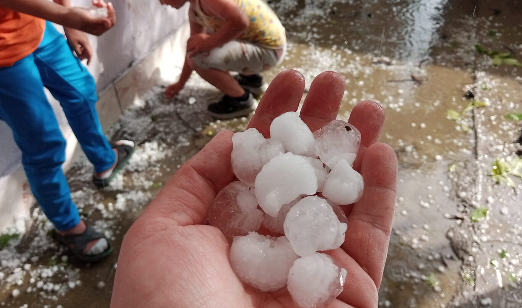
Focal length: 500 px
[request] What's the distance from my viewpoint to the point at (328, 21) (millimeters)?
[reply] Maybe 2452 mm.
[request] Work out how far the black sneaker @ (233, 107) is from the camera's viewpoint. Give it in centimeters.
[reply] That's 185.7 cm.
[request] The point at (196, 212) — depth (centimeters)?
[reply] I'd estimate 99.6 cm.
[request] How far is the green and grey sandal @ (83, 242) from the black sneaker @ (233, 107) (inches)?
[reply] Straight line: 29.3 in.
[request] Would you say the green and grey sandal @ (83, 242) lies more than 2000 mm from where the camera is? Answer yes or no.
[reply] No
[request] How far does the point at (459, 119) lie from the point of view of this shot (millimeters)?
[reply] Roughly 1818 mm.
